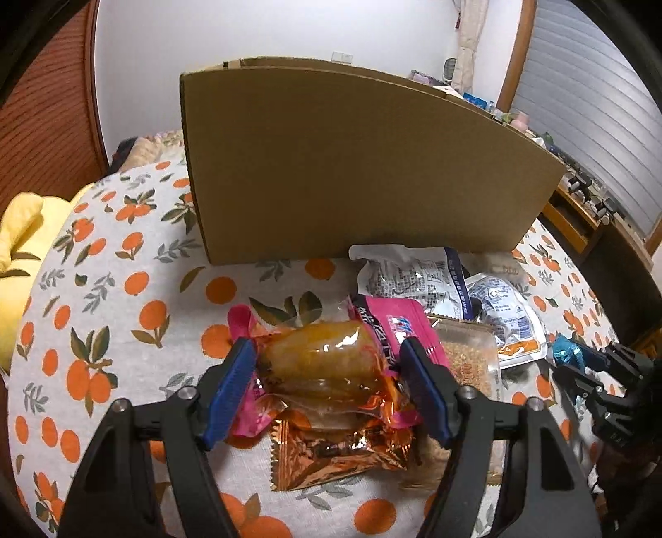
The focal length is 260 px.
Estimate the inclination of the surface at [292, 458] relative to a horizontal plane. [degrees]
28°.
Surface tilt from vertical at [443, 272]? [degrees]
80°.
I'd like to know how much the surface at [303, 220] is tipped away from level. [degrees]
87°.
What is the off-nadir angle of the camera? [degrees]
43°.
